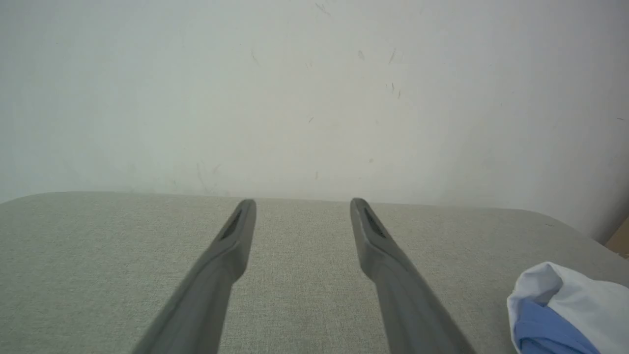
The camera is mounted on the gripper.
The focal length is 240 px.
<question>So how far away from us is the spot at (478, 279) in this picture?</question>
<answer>27.1cm</answer>
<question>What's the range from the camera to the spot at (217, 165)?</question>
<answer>54.4cm</answer>
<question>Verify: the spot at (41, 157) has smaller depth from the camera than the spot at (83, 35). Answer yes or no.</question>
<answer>no</answer>
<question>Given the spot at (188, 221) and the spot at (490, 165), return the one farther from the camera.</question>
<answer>the spot at (490, 165)</answer>
